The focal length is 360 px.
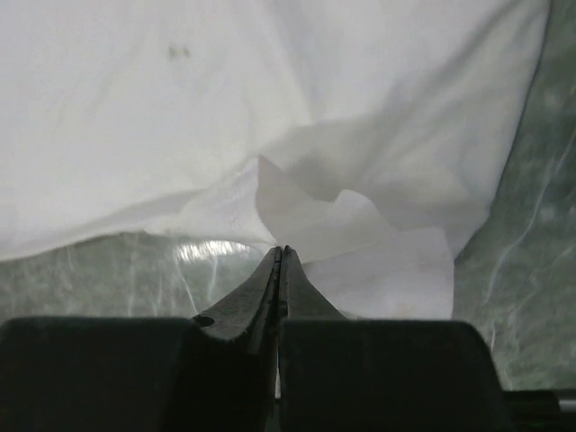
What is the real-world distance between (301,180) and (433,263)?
4.37 inches

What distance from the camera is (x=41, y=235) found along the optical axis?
0.343 m

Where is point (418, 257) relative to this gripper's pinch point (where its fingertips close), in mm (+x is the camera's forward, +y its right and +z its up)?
(89, 89, -11)

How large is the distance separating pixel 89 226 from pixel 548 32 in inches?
15.11

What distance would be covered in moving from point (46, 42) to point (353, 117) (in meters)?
0.262

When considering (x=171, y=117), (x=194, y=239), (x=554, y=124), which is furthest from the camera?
(x=194, y=239)

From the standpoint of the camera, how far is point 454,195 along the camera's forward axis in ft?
0.815

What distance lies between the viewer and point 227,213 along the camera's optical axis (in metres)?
0.264

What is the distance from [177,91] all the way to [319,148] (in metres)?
0.121

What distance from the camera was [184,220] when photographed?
29.2 centimetres

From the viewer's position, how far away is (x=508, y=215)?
244 mm

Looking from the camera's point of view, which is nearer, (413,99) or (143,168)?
(413,99)

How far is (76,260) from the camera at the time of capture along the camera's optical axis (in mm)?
340

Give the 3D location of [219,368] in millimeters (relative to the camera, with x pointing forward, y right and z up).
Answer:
(47, -10, -21)

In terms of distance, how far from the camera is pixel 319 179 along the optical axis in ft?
0.876

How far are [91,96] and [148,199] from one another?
0.318 ft

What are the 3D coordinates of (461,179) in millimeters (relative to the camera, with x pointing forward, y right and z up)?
(245, 115, 24)

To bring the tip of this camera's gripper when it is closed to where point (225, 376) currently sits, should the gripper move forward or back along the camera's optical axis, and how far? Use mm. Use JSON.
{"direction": "back", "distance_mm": 98}

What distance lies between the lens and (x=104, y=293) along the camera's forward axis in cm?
34.3

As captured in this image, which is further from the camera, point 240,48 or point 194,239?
point 194,239

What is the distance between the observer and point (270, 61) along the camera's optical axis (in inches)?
10.00

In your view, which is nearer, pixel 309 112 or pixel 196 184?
pixel 309 112

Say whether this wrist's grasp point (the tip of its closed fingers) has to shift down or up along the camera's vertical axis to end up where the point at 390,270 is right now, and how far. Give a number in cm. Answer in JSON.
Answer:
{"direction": "down", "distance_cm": 2.0}

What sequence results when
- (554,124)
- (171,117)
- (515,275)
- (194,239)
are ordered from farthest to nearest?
(194,239) > (171,117) > (515,275) > (554,124)

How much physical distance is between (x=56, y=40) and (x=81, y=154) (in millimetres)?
93

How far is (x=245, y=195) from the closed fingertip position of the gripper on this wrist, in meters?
0.115

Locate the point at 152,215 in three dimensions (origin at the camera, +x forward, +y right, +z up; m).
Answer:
(0.308, -0.125, -0.001)
